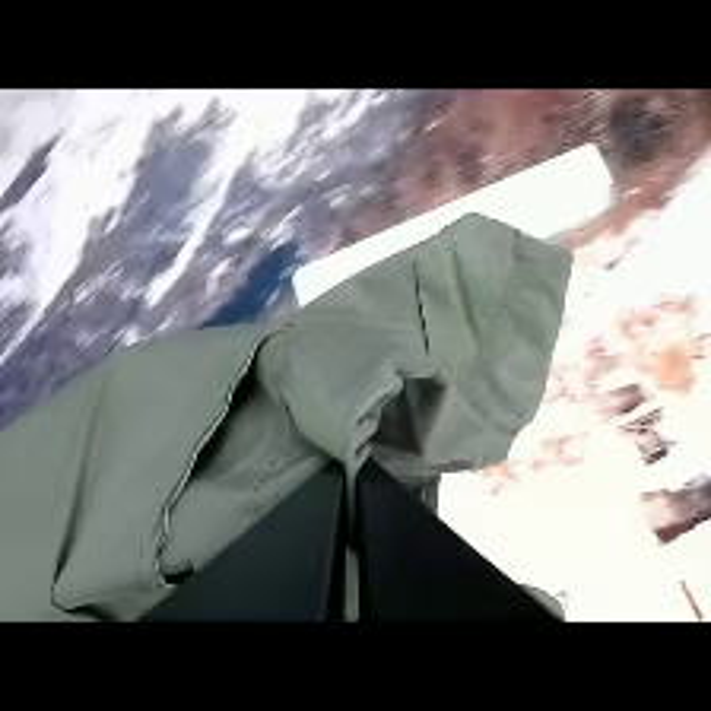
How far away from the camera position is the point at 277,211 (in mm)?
471

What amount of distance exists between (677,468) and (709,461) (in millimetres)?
18

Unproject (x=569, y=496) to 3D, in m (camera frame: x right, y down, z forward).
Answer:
(0.132, 0.072, 0.424)

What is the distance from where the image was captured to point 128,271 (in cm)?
46.7

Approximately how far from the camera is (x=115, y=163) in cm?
48.1

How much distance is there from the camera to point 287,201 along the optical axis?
472 millimetres

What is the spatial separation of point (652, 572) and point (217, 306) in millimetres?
289

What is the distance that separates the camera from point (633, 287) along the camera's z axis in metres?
0.444

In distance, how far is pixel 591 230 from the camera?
45.3cm

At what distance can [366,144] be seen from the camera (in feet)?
1.555

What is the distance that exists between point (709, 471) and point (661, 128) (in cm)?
20.5

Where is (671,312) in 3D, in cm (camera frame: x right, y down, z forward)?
(19.6, -3.2, 43.9)

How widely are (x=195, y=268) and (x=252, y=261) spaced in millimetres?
36

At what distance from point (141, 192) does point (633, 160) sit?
0.988 feet

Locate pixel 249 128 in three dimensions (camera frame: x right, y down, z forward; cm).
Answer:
(-5.2, -15.1, 48.1)

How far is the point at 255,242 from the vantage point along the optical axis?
47.0 cm

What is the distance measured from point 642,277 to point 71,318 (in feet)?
1.117

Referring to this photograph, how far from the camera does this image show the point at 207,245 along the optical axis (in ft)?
1.537
